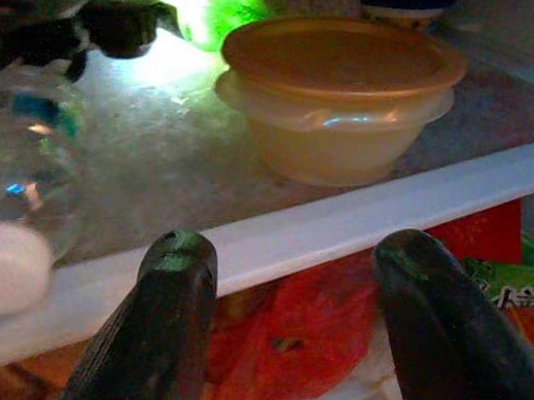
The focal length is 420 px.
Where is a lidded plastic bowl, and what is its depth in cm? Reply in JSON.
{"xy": [332, 96], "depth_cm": 19.6}
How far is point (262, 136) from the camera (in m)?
0.227
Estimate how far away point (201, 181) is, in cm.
22.9
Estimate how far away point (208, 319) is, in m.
0.086
